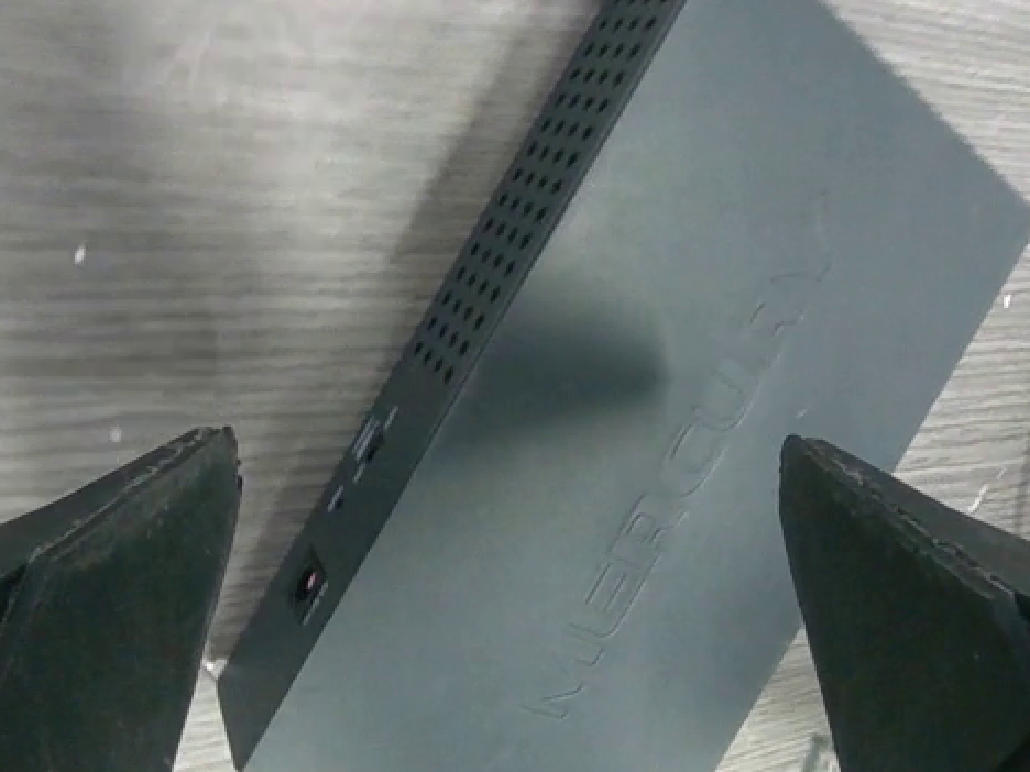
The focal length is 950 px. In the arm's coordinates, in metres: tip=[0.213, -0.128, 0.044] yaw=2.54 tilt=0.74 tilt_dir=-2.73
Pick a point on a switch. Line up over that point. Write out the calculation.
Switch: pixel (692, 396)
Where the gripper would land: (491, 437)
Error right in the image ≈ 0.039 m
Error up in the image ≈ 0.001 m
Image right, in the arm's axes = (cos(yaw), sin(yaw)) = (cos(2.54), sin(2.54)) = (-0.824, 0.566)
Image up, in the arm's axes = (-sin(yaw), cos(yaw)) = (-0.566, -0.824)
Move = error right · image right + error up · image up = 0.039 · (-0.824, 0.566) + 0.001 · (-0.566, -0.824) = (-0.033, 0.021) m
Goal = tip + move = (0.213, -0.128) + (-0.033, 0.021) = (0.180, -0.107) m
Length of the move = √((-0.033)² + 0.021²) = 0.039 m
Lined up before the move (within 0.02 m)? 0.039 ≥ 0.02, so no
